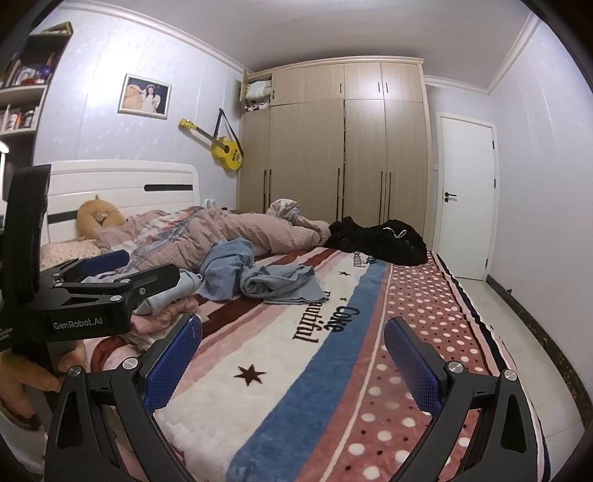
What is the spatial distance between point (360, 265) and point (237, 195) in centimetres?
205.7

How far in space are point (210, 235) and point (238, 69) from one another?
8.308 ft

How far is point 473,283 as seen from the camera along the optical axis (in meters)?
2.070

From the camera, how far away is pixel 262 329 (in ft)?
1.576

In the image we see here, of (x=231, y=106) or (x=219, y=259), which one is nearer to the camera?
(x=219, y=259)

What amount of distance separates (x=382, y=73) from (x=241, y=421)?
2.696 m

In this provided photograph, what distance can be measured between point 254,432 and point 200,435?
0.073 meters

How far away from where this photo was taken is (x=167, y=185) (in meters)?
1.609

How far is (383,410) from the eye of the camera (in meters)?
0.248

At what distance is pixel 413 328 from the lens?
459 mm

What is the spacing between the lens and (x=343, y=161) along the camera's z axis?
6.779 ft

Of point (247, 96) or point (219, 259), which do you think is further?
point (247, 96)

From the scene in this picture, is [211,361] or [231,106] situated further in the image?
[231,106]

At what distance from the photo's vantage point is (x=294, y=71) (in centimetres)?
201.3

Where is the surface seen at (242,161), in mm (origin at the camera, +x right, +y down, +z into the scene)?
(-575, -1085, 2527)

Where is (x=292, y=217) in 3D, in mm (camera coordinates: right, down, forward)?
(10, -212, 1394)

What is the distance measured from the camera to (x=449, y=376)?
2.43 inches
